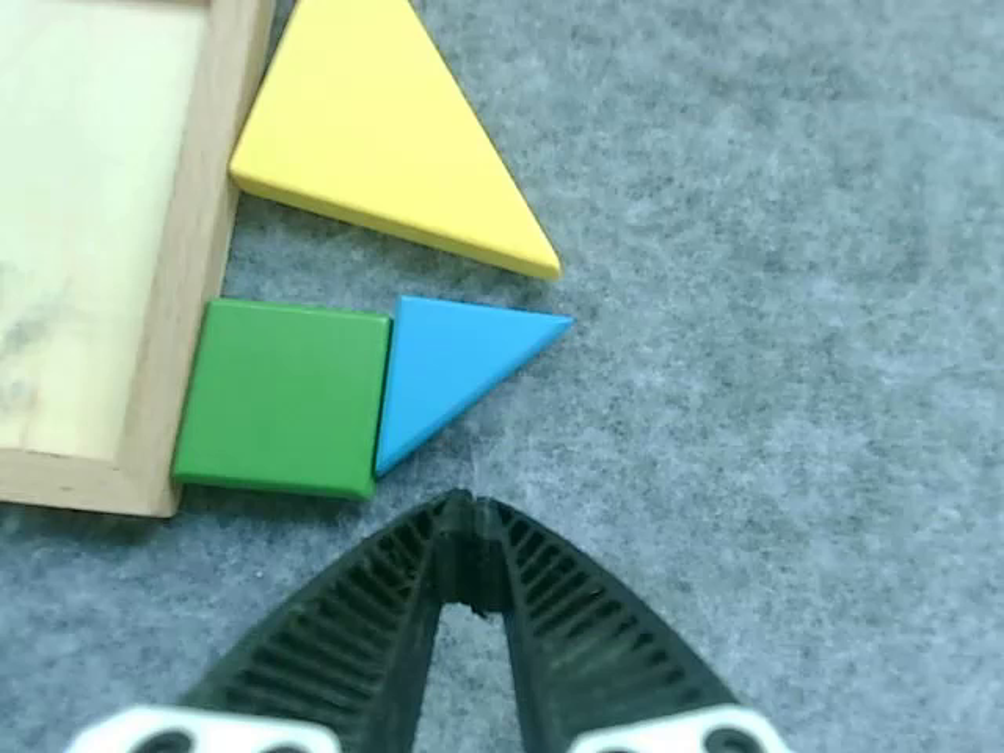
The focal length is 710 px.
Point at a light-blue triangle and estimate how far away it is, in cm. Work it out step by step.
Position in the image: (447, 366)
Endpoints: (398, 301), (476, 399)
Apparent span = √((476 - 398)² + (399 - 301)²) = 125 px
Physical span ≈ 2.5 cm
Distance = focal length × physical span / apparent span = 710 × 2.5 / 125 = 14.2 cm
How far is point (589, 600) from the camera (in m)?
0.10
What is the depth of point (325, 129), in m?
0.14
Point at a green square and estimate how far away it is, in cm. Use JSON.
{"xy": [284, 400], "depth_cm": 13.3}
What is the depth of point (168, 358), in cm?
13.3
